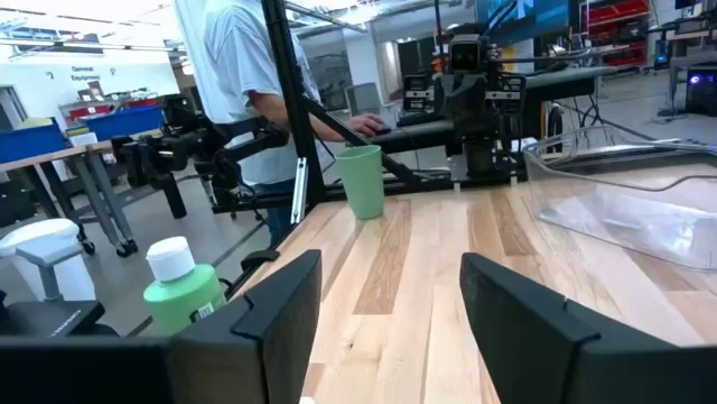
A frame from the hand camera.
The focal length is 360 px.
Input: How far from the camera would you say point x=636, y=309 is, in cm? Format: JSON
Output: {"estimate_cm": 33.6}
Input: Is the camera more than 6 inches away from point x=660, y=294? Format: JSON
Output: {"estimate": true}
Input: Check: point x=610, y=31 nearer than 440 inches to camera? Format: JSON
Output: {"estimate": true}
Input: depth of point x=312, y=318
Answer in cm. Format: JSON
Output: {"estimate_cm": 9.3}
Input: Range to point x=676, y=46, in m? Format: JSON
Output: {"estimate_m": 4.639}
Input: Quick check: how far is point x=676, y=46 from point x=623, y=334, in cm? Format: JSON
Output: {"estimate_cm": 642.8}
